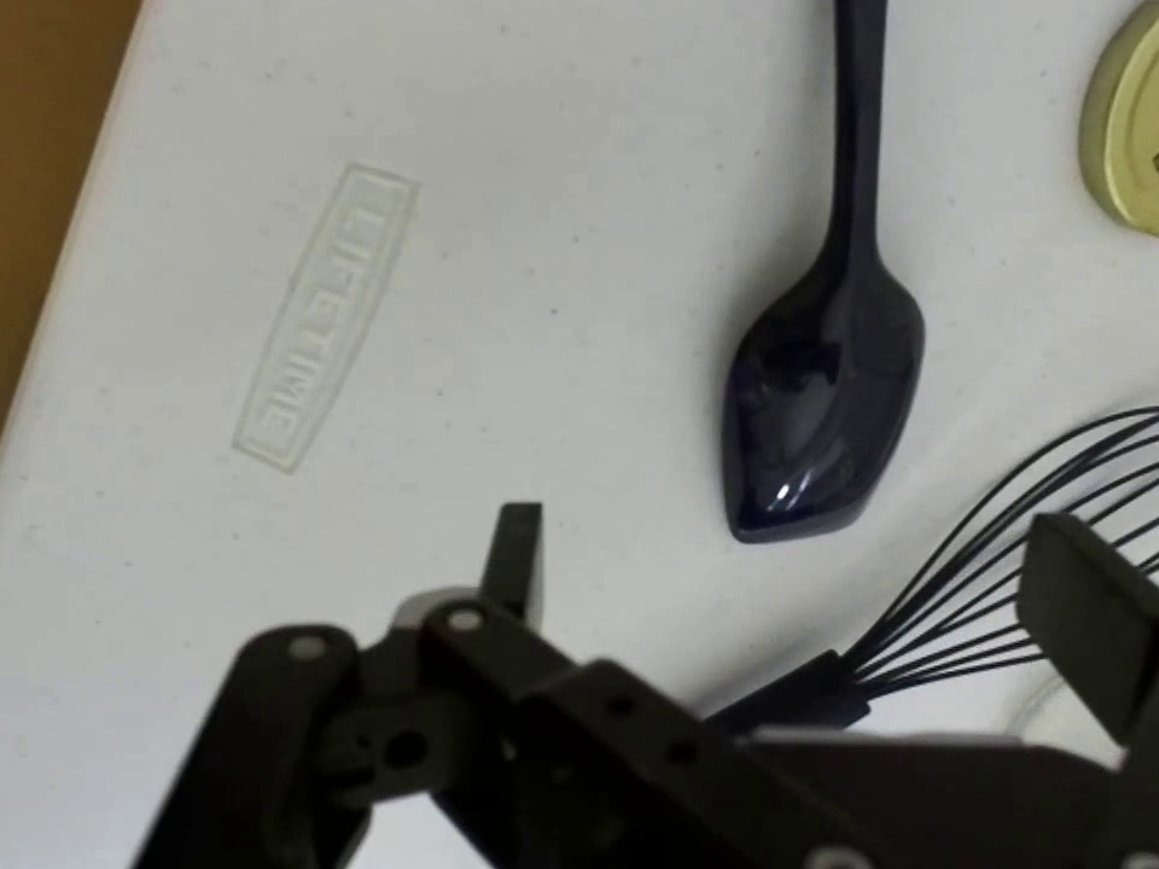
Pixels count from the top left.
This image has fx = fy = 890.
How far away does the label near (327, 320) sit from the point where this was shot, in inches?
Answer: 8.1 in.
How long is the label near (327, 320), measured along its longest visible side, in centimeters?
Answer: 7.5 cm.
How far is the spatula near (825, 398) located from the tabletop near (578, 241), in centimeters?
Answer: 7.3 cm.
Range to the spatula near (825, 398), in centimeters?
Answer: 22.5 cm.
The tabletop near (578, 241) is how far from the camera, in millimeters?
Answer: 211 mm.
